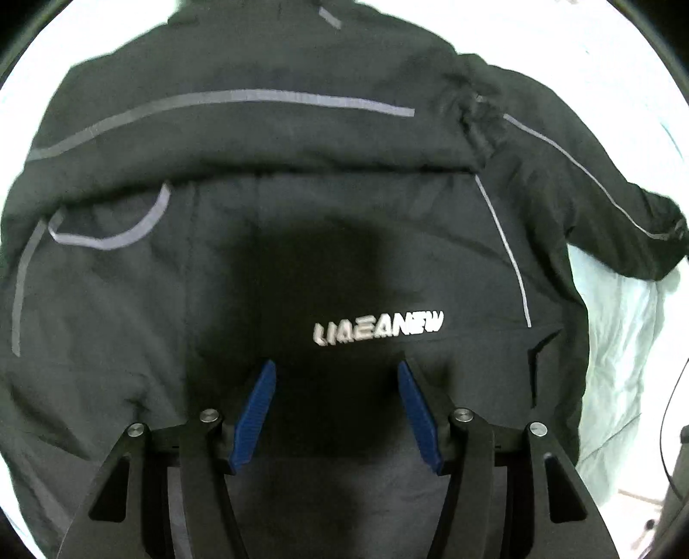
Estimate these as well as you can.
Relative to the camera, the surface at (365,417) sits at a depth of 12.0 centimetres.
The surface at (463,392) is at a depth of 12.8 centimetres.
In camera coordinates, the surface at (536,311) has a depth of 14.8 centimetres.
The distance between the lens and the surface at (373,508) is 11.0 centimetres.
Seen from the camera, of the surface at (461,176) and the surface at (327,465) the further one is the surface at (461,176).
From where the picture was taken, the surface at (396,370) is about 12.6 centimetres away.
